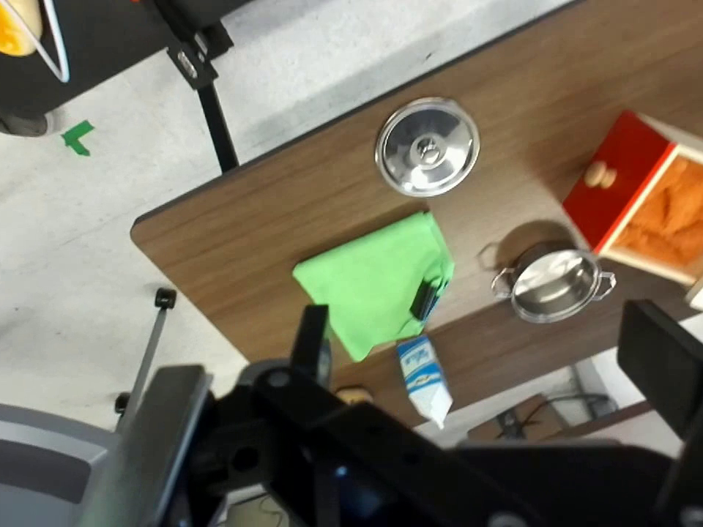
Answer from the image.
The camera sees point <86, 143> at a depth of 117 centimetres.
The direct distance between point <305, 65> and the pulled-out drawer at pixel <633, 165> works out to 75 centimetres.
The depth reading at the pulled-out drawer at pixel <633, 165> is 44 centimetres.
